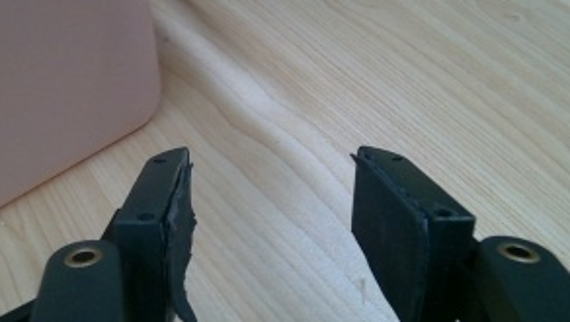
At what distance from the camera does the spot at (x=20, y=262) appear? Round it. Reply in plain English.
16 cm, roughly.
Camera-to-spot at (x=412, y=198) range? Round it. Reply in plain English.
Roughly 8 cm.
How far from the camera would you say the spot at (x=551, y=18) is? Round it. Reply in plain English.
The spot at (x=551, y=18) sits about 28 cm away.
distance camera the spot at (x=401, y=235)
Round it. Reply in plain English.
8 cm.
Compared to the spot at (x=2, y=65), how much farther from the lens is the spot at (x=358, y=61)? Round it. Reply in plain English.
That's about 12 cm.
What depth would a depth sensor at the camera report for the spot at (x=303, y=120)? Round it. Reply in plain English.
That's 22 cm.
